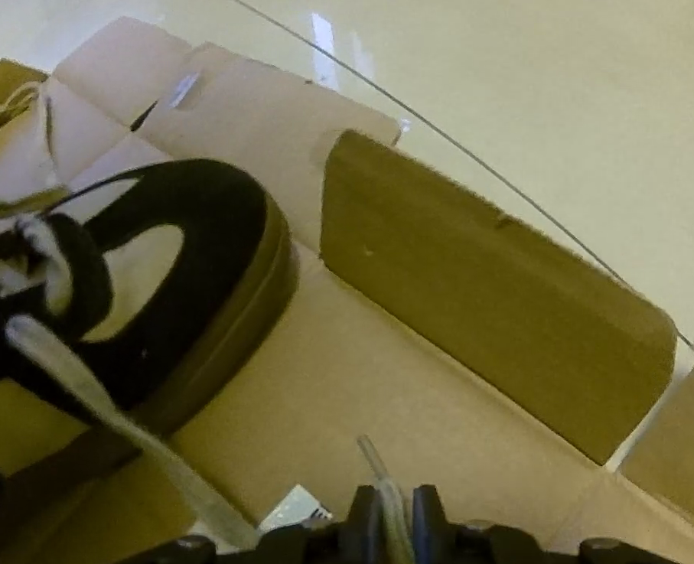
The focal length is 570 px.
Operator: Please verify whether the lens is less than 30 centimetres from the surface at (31, 0). Return a boolean.
Robot: false
Operator: What distance is the surface at (310, 118) from the camera at?
Robot: The camera is 25 centimetres from the surface at (310, 118).
Operator: quick q: the surface at (506, 241) farther from cam than the surface at (235, 149)? Return a boolean.
Robot: false
Operator: does the camera sit more than 34 centimetres from the surface at (3, 277)
Return a boolean.
Robot: false
Operator: I'd like to know the distance between the surface at (235, 149) and the surface at (522, 386).
Robot: Straight line: 17 centimetres.
Operator: i need the depth for the surface at (522, 386)
Robot: The depth is 17 centimetres.
Operator: Camera-to-surface at (508, 386) range?
Robot: 18 centimetres, roughly.
Operator: How far do you reckon the surface at (31, 0) is from the surface at (3, 277)?
Robot: approx 53 centimetres
